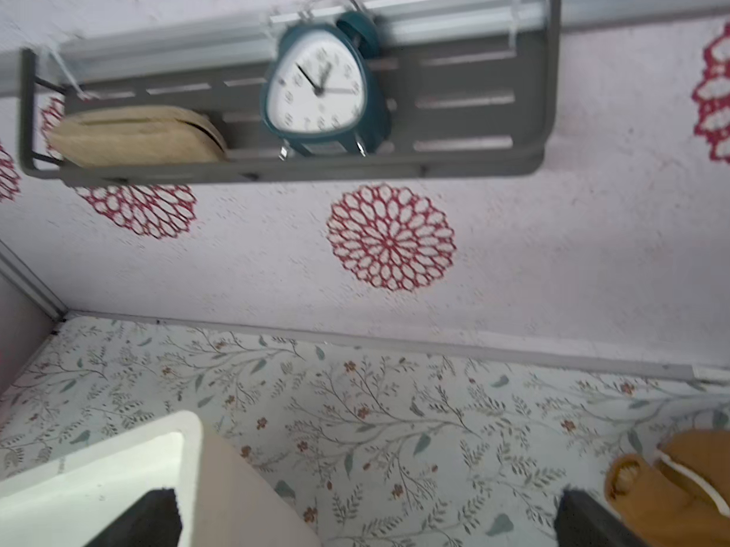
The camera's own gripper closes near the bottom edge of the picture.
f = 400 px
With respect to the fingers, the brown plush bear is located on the right.
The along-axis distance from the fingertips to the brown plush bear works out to 15.8 cm.
